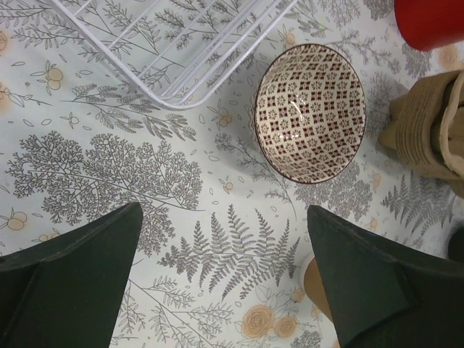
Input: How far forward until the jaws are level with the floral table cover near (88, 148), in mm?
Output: Something like 85 mm.
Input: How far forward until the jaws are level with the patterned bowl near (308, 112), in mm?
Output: Something like 156 mm.
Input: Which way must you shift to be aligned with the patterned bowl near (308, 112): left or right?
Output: The patterned bowl near (308, 112)? right.
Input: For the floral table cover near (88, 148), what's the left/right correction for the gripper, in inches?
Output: 4.5 in to the left.
